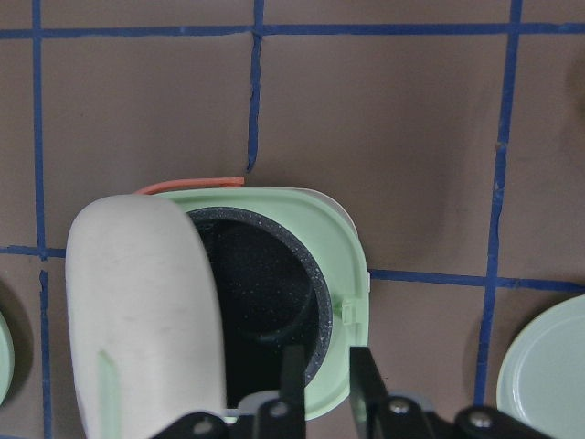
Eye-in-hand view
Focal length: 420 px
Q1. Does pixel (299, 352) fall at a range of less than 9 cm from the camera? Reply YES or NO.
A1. NO

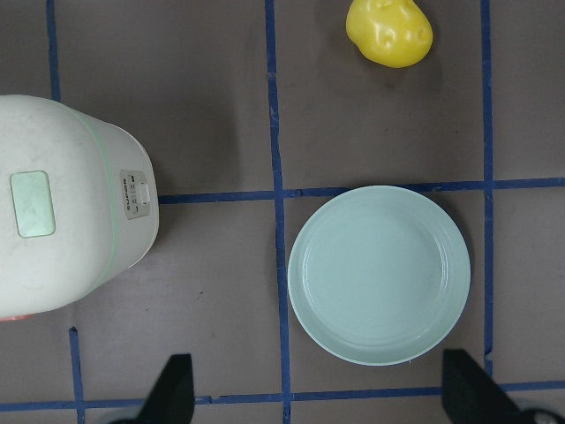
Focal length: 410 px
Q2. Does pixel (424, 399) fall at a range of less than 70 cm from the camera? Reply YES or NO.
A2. YES

